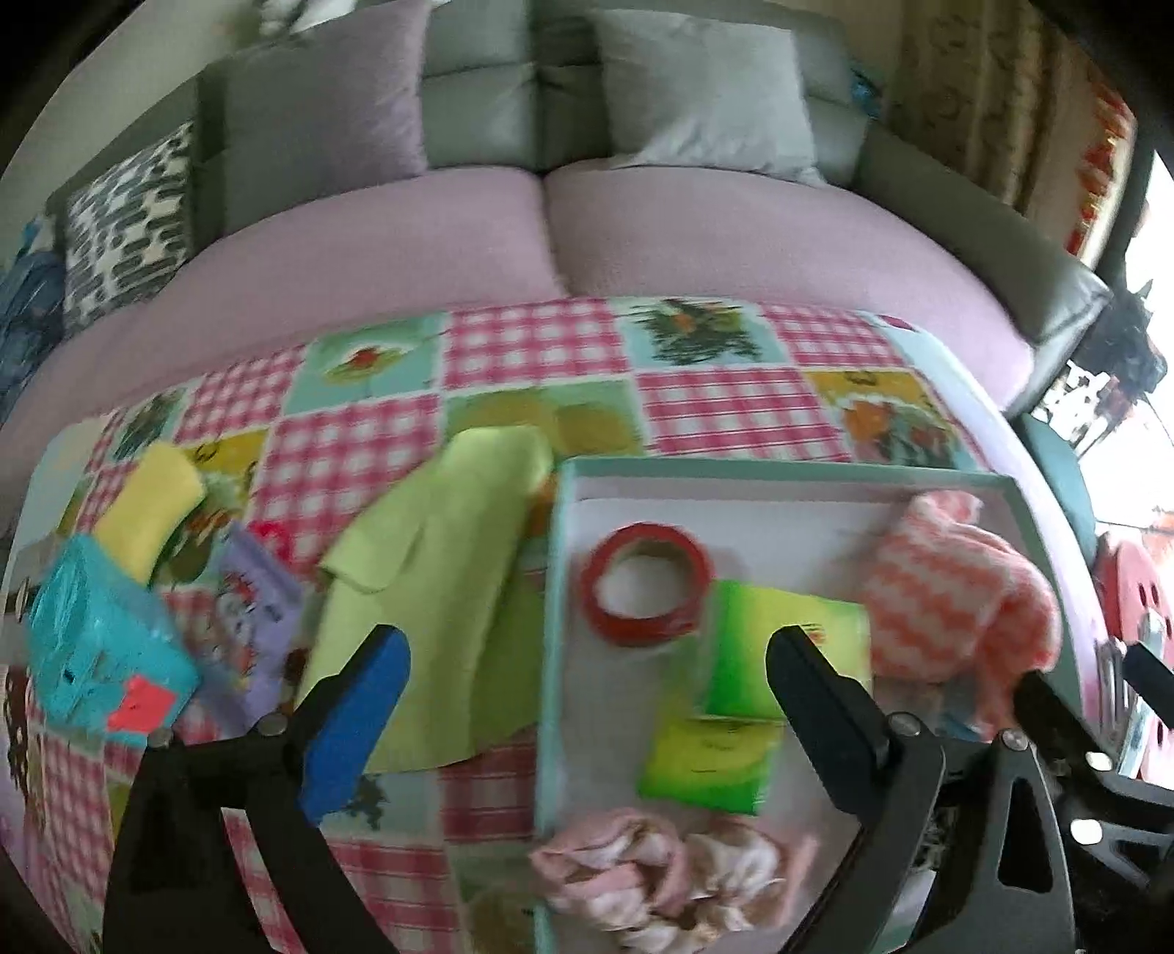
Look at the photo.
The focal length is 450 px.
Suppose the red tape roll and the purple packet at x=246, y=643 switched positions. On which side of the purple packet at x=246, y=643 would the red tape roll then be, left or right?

left

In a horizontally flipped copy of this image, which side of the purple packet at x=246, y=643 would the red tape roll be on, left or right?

left

